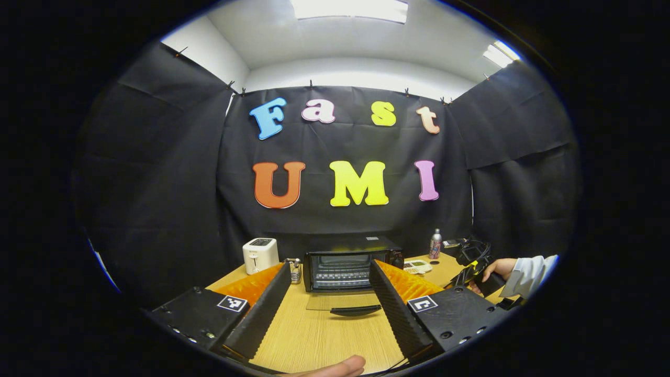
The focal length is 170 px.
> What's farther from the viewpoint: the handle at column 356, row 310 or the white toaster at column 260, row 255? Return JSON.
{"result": "white toaster"}
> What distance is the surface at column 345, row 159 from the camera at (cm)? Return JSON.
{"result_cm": 98.0}
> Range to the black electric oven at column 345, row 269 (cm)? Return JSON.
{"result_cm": 60.3}
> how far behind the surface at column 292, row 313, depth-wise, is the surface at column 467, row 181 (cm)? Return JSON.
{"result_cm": 51.3}
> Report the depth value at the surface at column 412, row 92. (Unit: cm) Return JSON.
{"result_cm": 106.0}
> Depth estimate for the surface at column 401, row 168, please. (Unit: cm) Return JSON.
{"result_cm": 95.5}
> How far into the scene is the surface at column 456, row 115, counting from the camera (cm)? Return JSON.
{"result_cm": 92.2}
